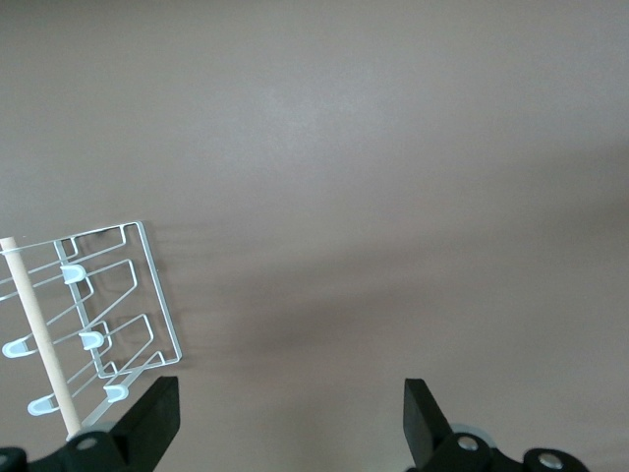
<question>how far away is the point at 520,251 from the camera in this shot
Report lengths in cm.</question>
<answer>57.5 cm.</answer>
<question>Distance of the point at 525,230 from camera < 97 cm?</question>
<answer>Yep.</answer>
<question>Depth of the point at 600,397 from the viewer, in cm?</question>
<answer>61.6 cm.</answer>
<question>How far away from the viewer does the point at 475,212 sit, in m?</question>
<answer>0.566 m.</answer>
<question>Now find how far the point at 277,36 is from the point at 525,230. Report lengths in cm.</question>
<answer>45.7 cm.</answer>
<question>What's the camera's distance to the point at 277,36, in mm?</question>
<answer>524 mm.</answer>
